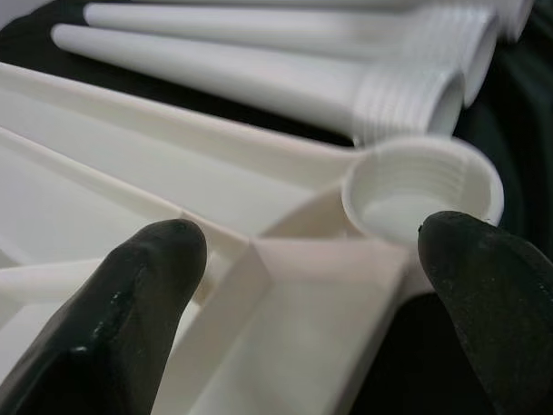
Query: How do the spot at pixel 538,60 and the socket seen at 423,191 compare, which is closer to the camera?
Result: The socket seen at 423,191 is the nearer one.
